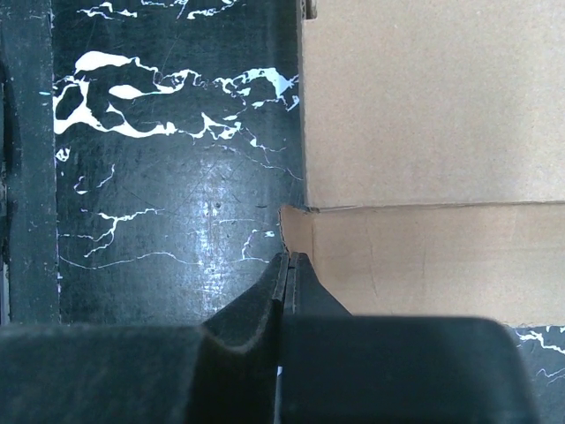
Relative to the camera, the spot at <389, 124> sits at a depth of 17.6 centimetres.
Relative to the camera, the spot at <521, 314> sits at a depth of 17.8 centimetres.
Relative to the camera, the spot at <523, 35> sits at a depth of 17.0 centimetres.
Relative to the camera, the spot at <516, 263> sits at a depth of 17.6 centimetres.
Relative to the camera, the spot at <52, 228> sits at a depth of 20.0 centimetres.
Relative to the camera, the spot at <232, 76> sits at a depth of 18.5 centimetres.
